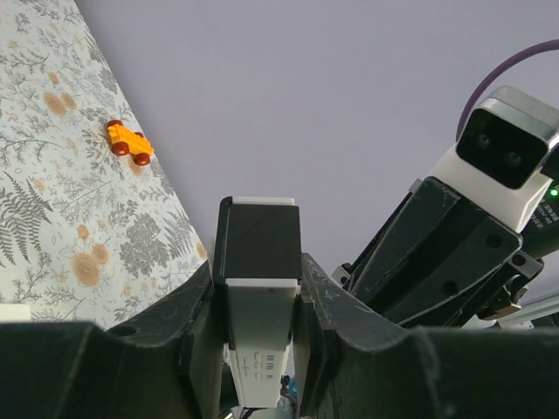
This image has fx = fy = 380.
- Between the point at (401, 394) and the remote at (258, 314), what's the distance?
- Somewhere around 7.1 cm.
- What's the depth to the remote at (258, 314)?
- It's 10.8 cm away.
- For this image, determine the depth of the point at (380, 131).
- It's roughly 78.6 cm from the lens.
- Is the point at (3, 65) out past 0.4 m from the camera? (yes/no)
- yes
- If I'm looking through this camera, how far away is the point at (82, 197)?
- Roughly 53.0 cm from the viewpoint.
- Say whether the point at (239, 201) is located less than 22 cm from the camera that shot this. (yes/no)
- yes
